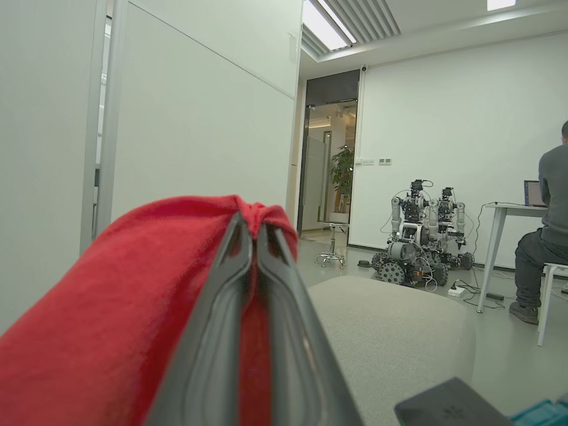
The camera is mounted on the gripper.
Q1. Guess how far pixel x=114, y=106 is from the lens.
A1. 0.762 meters.

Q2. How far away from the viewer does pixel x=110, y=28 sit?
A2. 0.727 meters.

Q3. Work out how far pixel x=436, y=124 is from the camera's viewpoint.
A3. 3.935 meters.

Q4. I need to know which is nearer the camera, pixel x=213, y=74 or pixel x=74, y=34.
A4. Pixel x=74, y=34.

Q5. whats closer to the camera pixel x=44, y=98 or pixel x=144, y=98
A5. Pixel x=44, y=98.

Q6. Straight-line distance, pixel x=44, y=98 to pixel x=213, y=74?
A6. 0.611 meters.

